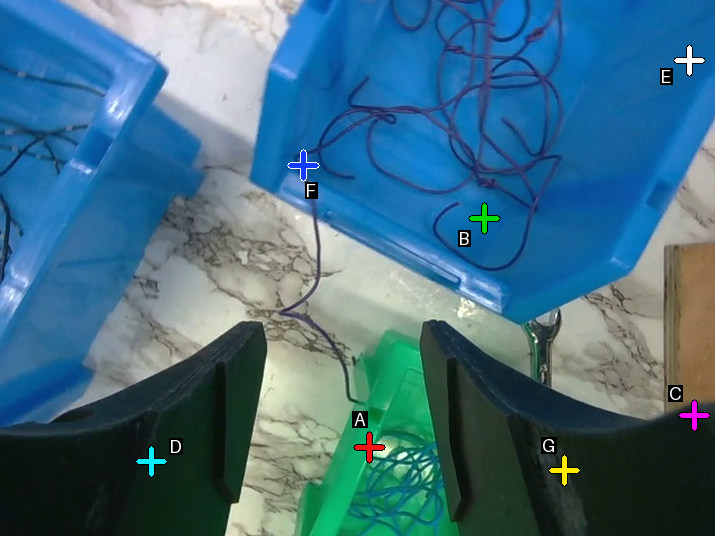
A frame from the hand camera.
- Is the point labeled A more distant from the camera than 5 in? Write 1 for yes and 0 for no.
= 1
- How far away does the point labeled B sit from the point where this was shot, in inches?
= 10.4
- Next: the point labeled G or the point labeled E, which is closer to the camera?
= point labeled G
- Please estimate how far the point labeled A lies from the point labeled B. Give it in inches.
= 5.8
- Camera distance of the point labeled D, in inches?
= 2.6
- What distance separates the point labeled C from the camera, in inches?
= 1.3
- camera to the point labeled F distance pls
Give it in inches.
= 9.5
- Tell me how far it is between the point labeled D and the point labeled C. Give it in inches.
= 2.7
